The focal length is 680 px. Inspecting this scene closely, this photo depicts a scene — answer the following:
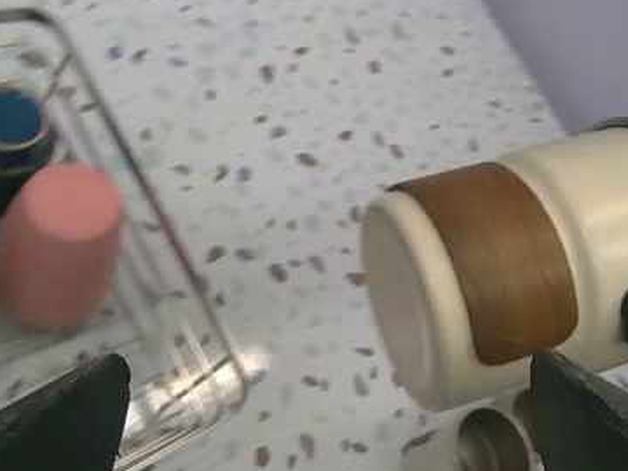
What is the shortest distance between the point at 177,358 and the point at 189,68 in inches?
11.12

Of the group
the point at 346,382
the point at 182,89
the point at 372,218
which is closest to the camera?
the point at 372,218

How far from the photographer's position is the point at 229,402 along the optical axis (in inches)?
20.56

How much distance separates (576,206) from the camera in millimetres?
170

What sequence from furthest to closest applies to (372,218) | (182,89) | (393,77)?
1. (393,77)
2. (182,89)
3. (372,218)

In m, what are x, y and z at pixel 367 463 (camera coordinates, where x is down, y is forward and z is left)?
(0.185, 0.548, -0.044)

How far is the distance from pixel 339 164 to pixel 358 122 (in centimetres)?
6.5

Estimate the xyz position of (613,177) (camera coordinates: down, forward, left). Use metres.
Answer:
(-0.016, 0.176, -0.080)

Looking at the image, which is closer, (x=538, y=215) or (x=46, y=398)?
(x=46, y=398)

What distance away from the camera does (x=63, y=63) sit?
588mm

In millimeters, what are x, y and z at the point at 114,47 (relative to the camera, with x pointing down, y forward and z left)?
(-168, 625, 178)

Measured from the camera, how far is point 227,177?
2.020ft

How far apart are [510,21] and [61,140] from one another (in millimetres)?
656

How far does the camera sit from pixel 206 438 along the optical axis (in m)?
0.50

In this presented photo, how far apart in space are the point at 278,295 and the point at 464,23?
507mm

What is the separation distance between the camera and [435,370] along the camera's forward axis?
171mm

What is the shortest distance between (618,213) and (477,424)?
40.6 centimetres

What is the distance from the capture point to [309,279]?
60.4 cm

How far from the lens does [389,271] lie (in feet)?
0.62

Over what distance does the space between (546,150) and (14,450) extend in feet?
0.49

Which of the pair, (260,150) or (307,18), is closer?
(260,150)

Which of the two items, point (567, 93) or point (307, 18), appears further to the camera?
point (567, 93)

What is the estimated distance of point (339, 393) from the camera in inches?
22.25
